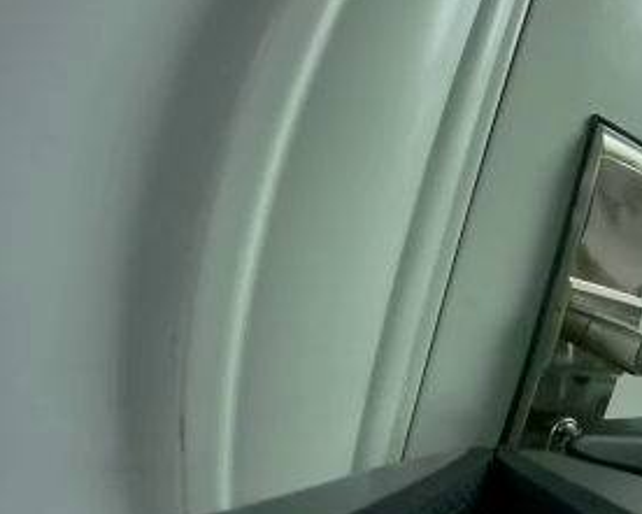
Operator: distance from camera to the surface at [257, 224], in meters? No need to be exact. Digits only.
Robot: 0.15
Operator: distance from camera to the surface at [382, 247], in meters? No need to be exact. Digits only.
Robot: 0.16
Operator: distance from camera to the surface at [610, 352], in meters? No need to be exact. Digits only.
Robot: 0.13
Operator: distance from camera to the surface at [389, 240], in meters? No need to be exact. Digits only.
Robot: 0.16
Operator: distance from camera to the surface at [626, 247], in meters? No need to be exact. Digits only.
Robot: 0.15
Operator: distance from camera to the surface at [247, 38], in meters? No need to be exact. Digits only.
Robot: 0.15
